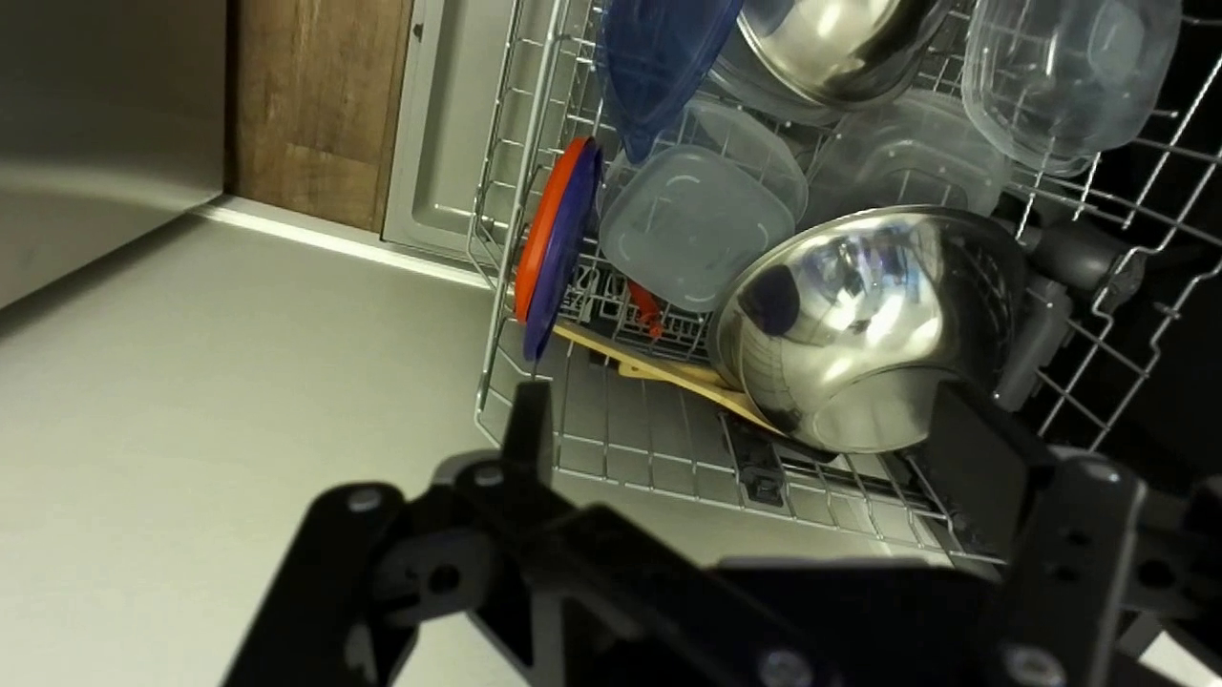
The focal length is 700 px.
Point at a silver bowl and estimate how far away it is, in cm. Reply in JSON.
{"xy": [870, 325], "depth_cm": 60.7}
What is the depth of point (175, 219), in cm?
105.2
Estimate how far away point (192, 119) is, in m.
0.996
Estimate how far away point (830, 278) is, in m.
0.609
